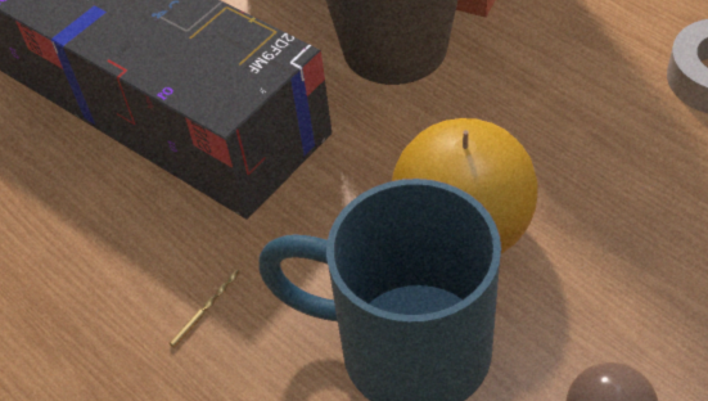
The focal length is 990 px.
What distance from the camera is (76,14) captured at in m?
0.537

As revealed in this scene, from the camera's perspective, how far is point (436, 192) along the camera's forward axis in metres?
0.427

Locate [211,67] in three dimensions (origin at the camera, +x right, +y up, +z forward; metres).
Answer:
(-0.072, 0.067, 0.505)

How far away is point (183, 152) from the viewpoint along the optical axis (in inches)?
20.37

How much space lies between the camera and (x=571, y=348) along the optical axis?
0.465 m

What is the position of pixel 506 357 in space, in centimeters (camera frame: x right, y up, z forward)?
(7.2, -7.5, 46.5)

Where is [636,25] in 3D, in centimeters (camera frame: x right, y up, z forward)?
(17.1, 10.6, 59.6)

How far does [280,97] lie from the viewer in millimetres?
498

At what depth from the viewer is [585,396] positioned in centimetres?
41.2

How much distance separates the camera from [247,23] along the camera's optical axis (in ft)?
1.718

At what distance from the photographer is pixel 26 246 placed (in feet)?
1.727

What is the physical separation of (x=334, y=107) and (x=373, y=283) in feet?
0.448

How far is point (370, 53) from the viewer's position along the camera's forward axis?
558 mm
